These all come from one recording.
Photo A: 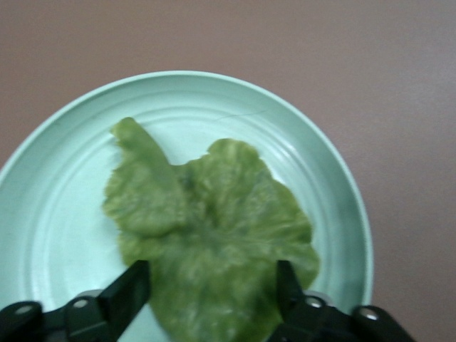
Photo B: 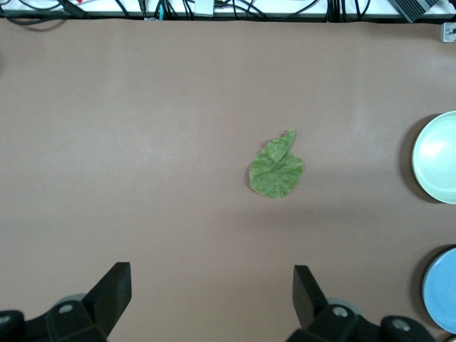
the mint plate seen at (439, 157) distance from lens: 60.4 centimetres
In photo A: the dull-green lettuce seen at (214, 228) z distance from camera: 16.5 centimetres
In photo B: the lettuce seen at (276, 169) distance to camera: 58.7 centimetres
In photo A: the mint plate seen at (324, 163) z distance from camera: 19.2 centimetres
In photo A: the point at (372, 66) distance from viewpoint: 23.4 centimetres
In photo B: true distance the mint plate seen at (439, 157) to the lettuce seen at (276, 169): 36.5 centimetres
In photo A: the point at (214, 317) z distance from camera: 14.4 centimetres
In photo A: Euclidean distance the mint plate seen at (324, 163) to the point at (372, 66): 11.0 centimetres
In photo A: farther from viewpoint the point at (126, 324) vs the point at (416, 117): the point at (416, 117)
